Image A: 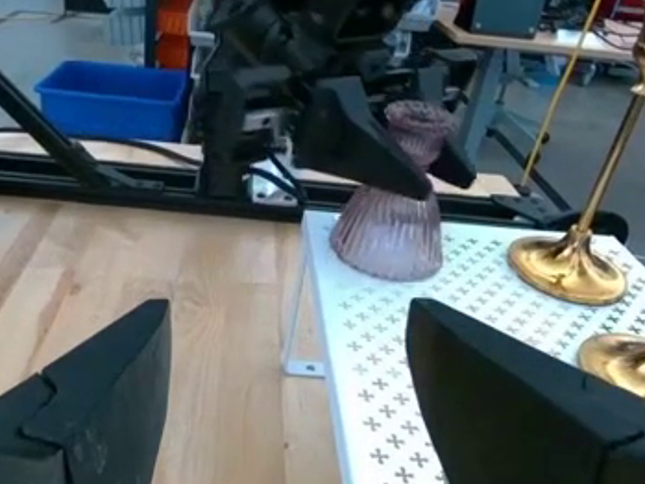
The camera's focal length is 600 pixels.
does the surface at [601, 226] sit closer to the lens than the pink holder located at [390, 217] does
No.
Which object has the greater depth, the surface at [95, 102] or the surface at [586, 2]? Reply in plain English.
I'd go with the surface at [586, 2].
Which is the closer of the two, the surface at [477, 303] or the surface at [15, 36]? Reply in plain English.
the surface at [477, 303]
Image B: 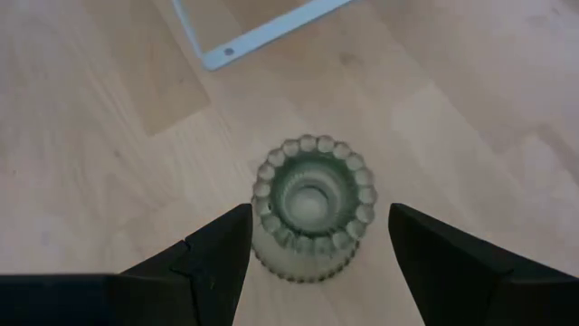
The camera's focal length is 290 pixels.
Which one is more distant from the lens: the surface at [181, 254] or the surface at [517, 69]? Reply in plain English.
The surface at [517, 69] lies farther out.
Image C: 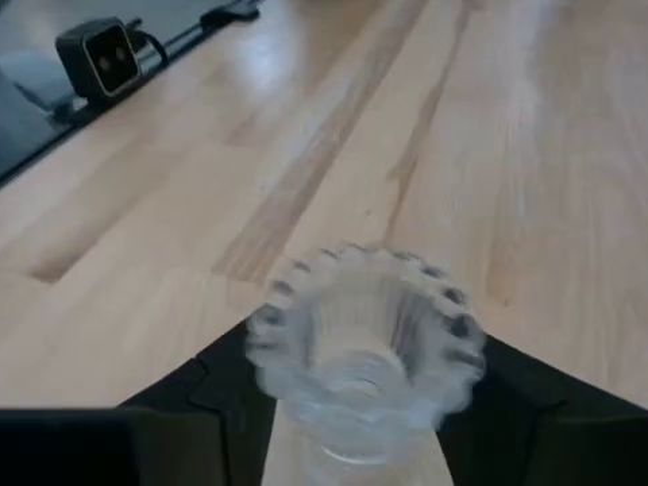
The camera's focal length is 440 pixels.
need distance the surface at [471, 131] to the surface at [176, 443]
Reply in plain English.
Around 29 cm, point to point.
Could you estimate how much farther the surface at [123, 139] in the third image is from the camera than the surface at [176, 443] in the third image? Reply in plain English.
Something like 25 cm.
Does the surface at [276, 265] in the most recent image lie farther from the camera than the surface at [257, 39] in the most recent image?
No.
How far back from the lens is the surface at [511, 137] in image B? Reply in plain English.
19 cm.
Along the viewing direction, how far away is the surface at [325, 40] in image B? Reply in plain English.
About 22 cm from the camera.
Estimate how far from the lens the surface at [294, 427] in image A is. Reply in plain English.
About 42 cm.
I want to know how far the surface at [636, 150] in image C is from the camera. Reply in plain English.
The depth is 27 cm.
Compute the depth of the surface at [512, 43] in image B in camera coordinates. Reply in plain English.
I'd say 22 cm.
